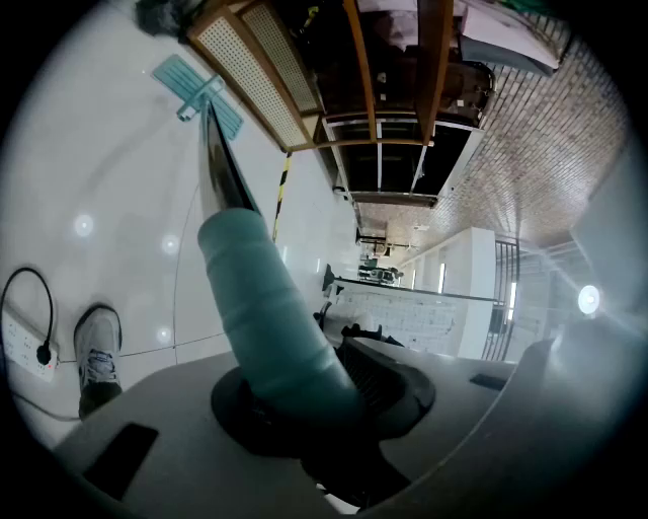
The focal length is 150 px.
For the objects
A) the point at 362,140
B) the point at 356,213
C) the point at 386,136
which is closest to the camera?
the point at 362,140

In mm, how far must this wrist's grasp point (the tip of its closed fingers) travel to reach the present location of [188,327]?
498

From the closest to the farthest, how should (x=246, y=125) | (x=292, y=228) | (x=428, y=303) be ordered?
(x=246, y=125), (x=292, y=228), (x=428, y=303)

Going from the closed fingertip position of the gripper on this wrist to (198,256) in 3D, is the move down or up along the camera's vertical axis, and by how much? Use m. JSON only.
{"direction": "up", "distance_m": 0.060}

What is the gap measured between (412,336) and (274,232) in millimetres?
2214

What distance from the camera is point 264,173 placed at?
58.4 centimetres

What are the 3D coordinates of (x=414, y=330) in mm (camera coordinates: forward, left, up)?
(1845, -1264, -1004)

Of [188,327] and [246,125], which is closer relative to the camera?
[188,327]

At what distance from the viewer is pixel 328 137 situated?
0.796 meters

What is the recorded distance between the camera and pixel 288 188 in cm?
75.8

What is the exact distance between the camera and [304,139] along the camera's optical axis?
544 millimetres

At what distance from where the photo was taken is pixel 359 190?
4.320 ft

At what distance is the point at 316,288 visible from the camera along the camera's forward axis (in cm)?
134.3

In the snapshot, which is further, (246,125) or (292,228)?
(292,228)

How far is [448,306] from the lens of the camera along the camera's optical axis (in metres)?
1.764

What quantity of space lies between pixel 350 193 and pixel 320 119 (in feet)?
2.687

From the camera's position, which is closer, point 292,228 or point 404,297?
point 292,228

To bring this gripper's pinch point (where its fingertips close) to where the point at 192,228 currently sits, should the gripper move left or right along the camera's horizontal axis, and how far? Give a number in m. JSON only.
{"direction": "left", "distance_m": 0.373}

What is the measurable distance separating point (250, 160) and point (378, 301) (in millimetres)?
2116

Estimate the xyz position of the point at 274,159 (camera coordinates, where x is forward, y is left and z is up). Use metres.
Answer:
(0.619, 0.229, 0.463)

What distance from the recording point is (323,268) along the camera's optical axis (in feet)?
4.798

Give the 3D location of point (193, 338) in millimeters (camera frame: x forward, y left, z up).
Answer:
(358, 405, -245)

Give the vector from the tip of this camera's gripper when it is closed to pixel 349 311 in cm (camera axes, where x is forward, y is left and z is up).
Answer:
(140.7, -25.5, -48.8)

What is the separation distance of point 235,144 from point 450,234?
425.1 cm

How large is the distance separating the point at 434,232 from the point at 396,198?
8.602 ft

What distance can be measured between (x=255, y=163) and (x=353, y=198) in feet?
3.953

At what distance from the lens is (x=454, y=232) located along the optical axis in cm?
286.0
